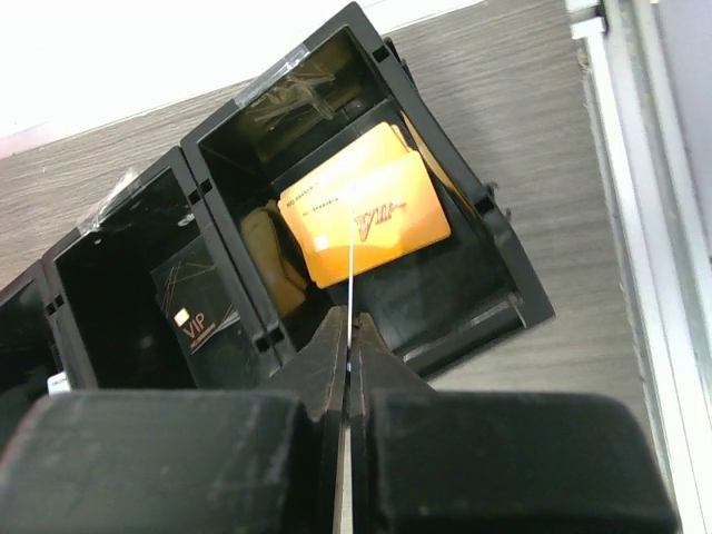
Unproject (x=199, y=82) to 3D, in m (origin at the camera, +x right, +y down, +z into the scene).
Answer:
(-0.127, -0.147, 0.346)

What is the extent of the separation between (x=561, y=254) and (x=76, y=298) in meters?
0.29

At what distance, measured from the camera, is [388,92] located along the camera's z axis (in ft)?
0.69

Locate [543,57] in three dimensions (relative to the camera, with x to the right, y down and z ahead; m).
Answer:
(0.111, -0.125, 0.258)

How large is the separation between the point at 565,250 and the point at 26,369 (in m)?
0.40

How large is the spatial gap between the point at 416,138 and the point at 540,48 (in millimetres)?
118

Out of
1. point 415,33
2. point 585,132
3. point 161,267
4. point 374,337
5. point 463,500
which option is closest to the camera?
point 463,500

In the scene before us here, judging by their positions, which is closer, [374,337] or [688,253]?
[374,337]

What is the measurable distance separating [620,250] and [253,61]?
28.8cm

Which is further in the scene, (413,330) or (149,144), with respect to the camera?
(149,144)

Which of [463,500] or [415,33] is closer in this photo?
[463,500]

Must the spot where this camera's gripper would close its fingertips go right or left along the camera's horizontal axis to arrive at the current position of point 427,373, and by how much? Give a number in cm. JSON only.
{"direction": "right", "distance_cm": 3.9}

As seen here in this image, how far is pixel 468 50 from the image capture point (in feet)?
0.90

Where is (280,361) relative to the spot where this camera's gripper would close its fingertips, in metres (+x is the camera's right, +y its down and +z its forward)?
(-0.034, 0.027, 0.059)

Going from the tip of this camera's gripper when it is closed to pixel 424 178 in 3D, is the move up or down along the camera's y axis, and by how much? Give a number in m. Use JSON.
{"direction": "up", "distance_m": 0.068}

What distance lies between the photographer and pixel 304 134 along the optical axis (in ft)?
0.91

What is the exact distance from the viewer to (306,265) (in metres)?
0.28

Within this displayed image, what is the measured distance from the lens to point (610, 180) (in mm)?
250

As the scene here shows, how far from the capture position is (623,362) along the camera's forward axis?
229mm

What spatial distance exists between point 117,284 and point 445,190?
228 mm

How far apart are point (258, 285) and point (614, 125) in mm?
228

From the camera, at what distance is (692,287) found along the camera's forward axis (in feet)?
0.74

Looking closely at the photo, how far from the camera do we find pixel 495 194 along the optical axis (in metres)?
0.26

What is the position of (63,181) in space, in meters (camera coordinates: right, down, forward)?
(-0.262, -0.075, 0.384)

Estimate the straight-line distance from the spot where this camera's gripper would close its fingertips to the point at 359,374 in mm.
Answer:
60

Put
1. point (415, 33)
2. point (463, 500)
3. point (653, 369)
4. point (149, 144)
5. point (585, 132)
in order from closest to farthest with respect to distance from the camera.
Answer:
1. point (463, 500)
2. point (653, 369)
3. point (585, 132)
4. point (415, 33)
5. point (149, 144)

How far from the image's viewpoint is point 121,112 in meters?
0.37
